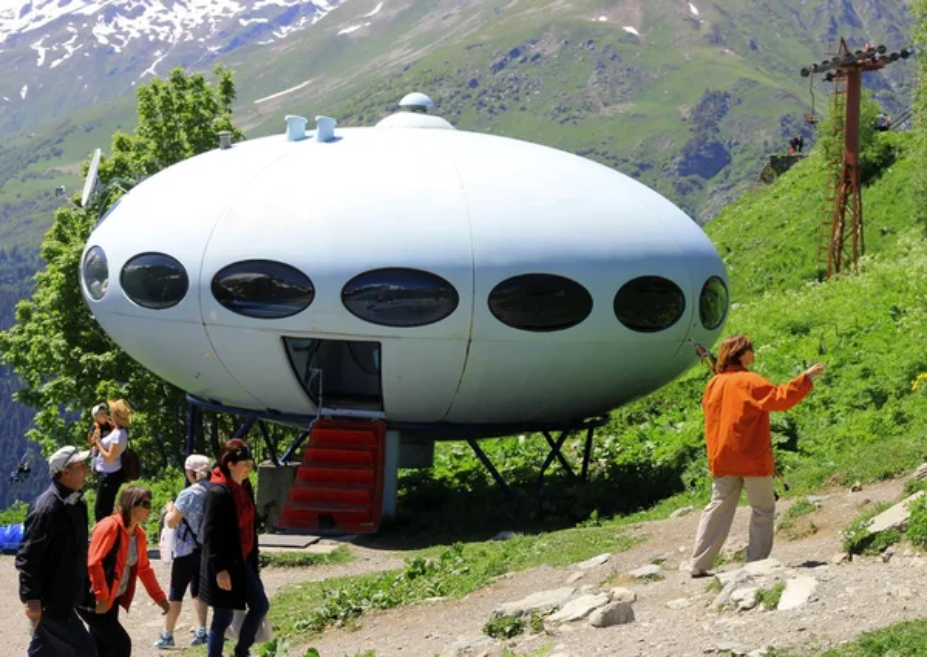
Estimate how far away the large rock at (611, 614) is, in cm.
968.8
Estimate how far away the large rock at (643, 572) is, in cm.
1139.1
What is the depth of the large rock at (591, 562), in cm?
1282.0
